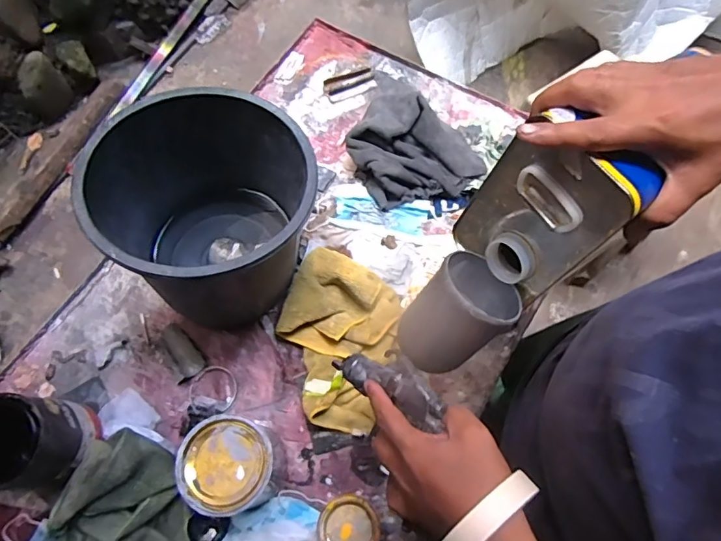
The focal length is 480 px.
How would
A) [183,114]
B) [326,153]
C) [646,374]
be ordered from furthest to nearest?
1. [326,153]
2. [183,114]
3. [646,374]

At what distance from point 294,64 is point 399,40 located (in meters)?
1.17

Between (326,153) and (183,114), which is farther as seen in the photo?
(326,153)

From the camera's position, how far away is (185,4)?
185.2 cm

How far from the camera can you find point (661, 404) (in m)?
0.28

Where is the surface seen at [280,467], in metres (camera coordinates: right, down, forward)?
(-0.108, 0.266, 0.653)

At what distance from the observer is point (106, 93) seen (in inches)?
66.62

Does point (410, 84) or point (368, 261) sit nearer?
point (368, 261)

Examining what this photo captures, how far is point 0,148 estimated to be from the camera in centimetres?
166.7

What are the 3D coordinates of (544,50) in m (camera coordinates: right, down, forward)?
(0.697, -0.836, 1.838)

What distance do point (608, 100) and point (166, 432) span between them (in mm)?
651

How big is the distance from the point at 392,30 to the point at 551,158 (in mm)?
1775

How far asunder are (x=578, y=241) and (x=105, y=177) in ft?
1.73

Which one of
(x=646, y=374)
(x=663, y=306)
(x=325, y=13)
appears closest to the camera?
(x=646, y=374)

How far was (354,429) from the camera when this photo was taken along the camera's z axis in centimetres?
66.7

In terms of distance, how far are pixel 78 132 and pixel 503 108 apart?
146.2cm

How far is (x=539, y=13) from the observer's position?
1772mm

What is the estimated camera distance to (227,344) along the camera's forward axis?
72.3 cm

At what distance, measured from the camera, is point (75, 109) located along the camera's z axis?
1.71 metres

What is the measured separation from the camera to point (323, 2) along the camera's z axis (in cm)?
190.7

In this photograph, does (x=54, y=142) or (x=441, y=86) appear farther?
(x=54, y=142)

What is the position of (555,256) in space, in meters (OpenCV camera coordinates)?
(0.160, -0.011, 0.398)

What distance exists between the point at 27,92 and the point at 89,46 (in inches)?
10.38
